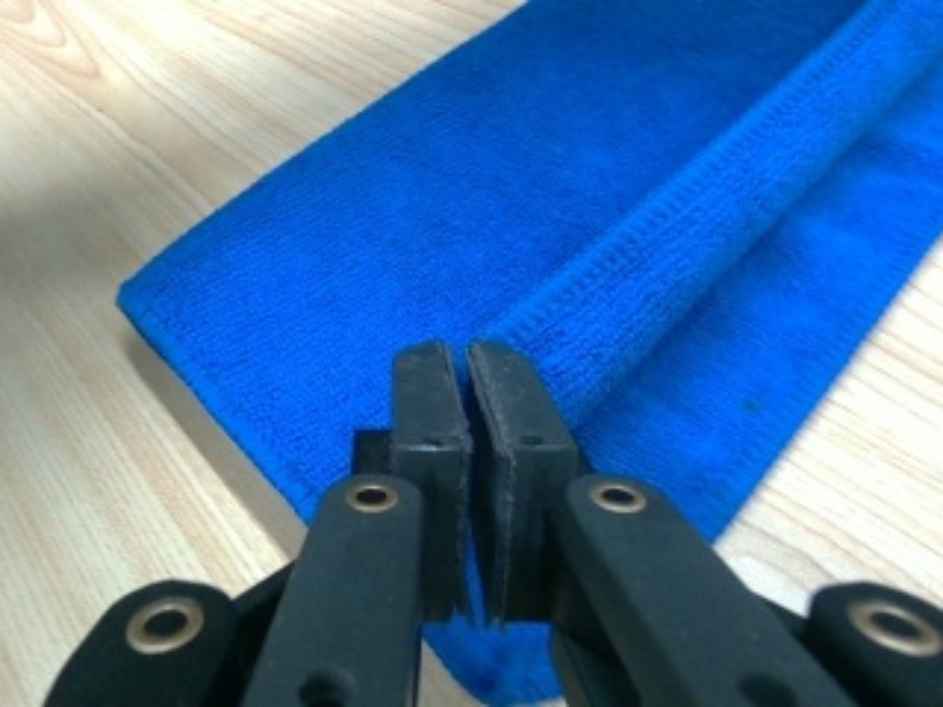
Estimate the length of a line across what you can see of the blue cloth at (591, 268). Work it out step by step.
Actual size ≈ 20.3 cm
Edges: (145, 268), (912, 268)
Size in the image = 912 - 145 = 767 px
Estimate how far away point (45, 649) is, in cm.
13.9
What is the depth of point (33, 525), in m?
0.156
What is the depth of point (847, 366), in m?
0.147
